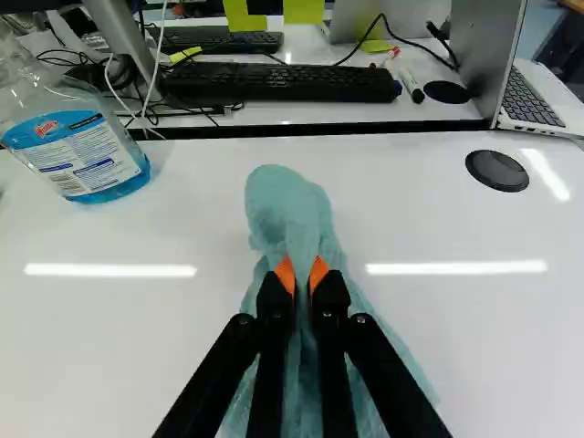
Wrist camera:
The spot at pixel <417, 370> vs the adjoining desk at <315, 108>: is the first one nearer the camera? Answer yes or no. Yes
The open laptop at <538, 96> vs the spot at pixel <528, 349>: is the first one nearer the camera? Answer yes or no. No
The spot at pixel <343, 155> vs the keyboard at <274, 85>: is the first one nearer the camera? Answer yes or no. Yes
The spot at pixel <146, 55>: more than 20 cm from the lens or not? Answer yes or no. Yes
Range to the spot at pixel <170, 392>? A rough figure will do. 18 cm
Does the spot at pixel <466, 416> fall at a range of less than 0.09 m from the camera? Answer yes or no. No
